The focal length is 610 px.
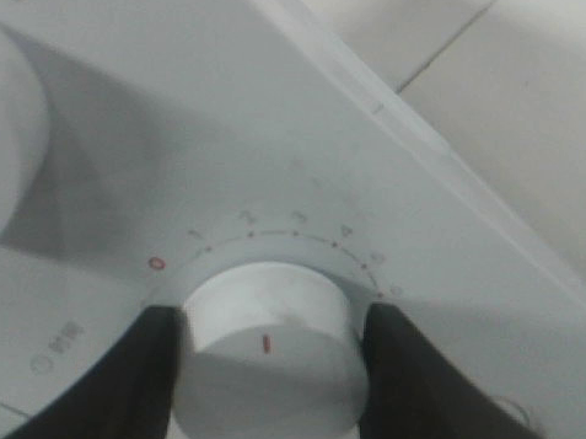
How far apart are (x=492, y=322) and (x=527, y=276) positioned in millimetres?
12

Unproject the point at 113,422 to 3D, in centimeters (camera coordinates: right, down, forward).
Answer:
(-2.2, 2.5, 7.6)

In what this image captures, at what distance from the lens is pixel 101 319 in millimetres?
118

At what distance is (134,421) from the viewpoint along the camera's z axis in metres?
0.083

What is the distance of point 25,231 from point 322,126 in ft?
0.181

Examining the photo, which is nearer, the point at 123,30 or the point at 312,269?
the point at 123,30

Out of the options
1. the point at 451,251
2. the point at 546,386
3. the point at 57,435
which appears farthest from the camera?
the point at 546,386

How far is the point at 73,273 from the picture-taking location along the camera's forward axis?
0.112m

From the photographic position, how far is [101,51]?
0.091 meters

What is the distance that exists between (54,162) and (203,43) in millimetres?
32

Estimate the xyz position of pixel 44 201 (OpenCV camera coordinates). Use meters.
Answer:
(-0.043, -0.003, 0.104)

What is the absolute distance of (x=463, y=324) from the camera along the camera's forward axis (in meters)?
0.128

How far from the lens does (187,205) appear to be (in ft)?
0.352

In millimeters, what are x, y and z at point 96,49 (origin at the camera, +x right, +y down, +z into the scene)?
(-30, -26, 91)

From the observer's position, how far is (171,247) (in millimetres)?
111

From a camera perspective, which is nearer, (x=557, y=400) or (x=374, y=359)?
(x=374, y=359)

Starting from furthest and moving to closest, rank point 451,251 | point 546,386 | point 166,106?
point 546,386 → point 451,251 → point 166,106

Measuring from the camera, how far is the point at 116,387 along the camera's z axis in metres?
0.084

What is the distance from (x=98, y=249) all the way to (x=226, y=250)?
0.075 feet

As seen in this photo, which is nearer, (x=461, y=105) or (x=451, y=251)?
(x=451, y=251)

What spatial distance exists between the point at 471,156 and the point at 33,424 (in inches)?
10.46

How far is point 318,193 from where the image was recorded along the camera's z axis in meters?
0.109
